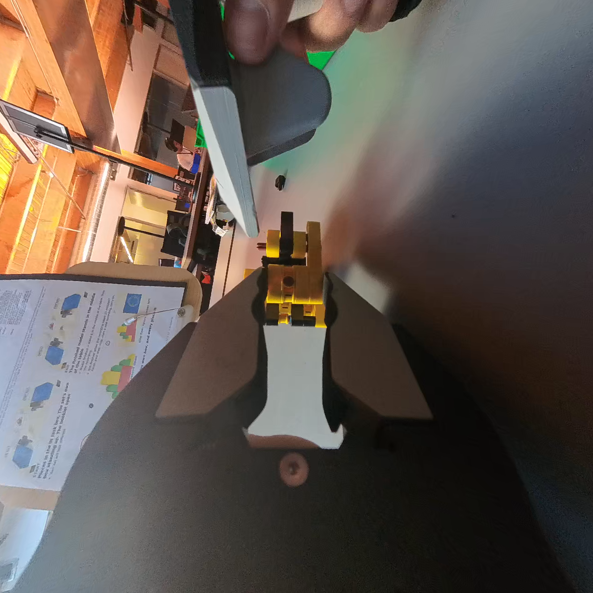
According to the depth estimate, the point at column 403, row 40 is fifteen centimetres from the camera.
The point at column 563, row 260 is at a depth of seven centimetres.
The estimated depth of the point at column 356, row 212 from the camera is sixteen centimetres.
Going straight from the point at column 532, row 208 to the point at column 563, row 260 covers two centimetres.
